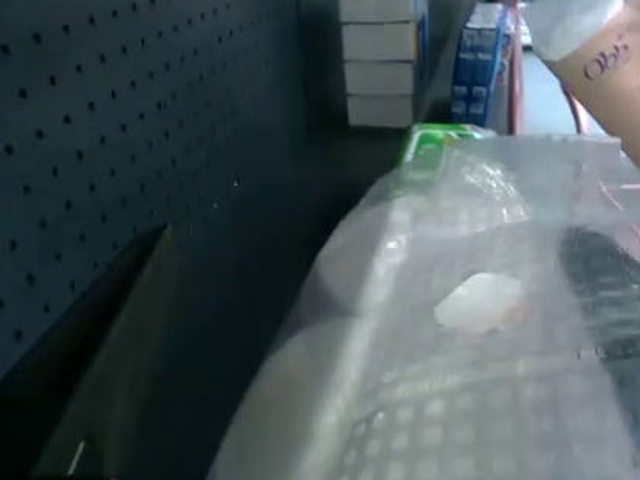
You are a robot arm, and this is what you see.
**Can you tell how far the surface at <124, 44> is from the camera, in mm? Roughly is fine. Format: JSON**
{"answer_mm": 388}

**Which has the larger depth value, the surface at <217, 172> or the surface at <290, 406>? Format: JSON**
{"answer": "surface at <217, 172>"}

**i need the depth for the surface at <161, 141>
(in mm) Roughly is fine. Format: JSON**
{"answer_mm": 442}

